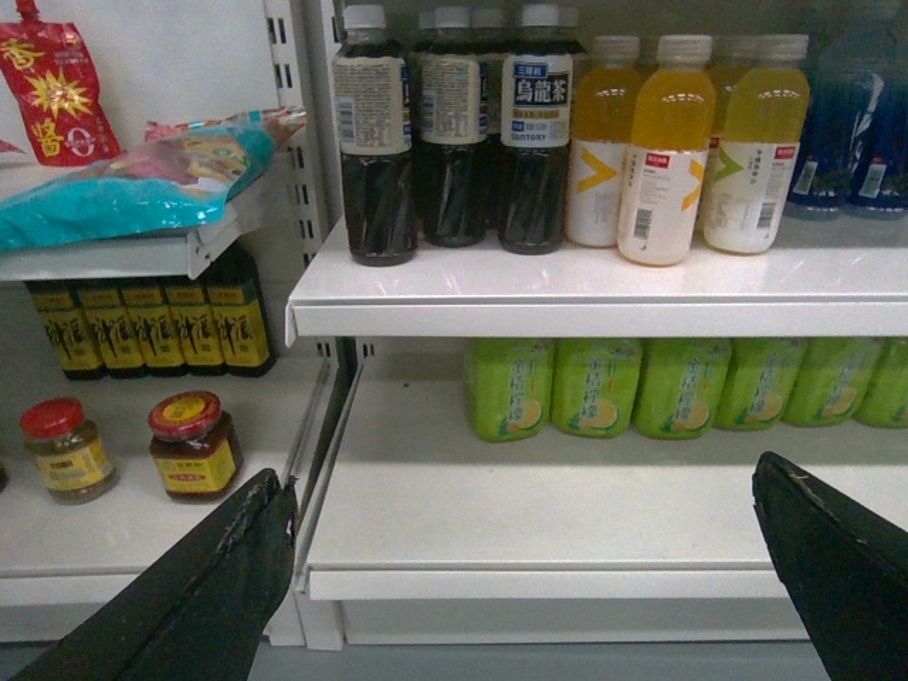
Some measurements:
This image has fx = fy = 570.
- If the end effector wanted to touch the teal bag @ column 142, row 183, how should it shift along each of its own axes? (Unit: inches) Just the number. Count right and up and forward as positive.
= [-9.8, -1.6, 14.3]
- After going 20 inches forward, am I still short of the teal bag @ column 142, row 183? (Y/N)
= N
